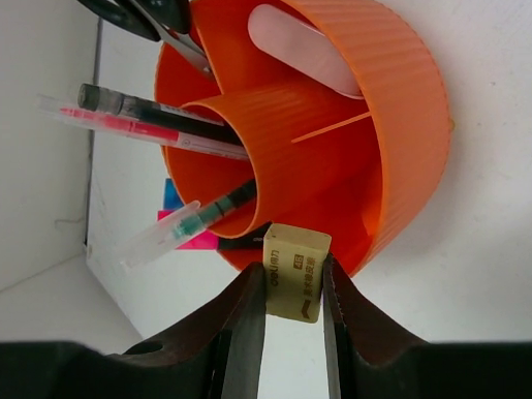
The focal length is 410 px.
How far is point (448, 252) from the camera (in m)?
0.257
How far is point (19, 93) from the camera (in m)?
0.418
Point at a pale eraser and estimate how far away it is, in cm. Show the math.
Position in the image: (294, 250)
Edge pixels: (285, 317), (299, 227)
Size in pixels = √((299 - 285)² + (317 - 227)²) = 91 px
Actual size ≈ 3.2 cm
Depth = focal length × actual size / size in pixels = 410 × 3.2 / 91 = 14.4 cm
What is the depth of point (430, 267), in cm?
26.9
